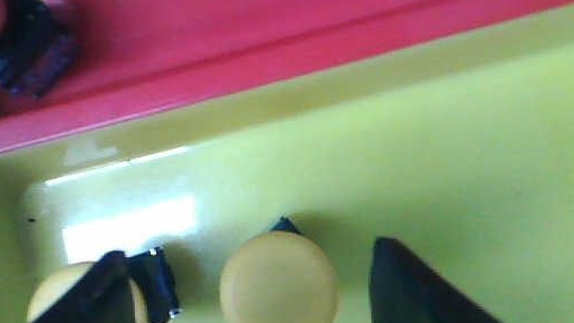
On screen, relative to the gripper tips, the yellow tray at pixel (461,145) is higher.
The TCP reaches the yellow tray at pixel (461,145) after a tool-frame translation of 9.2 cm right, 2.1 cm down and 13.6 cm forward.
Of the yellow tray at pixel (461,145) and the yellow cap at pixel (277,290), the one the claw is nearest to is the yellow cap.
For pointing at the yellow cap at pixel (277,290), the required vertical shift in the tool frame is down.
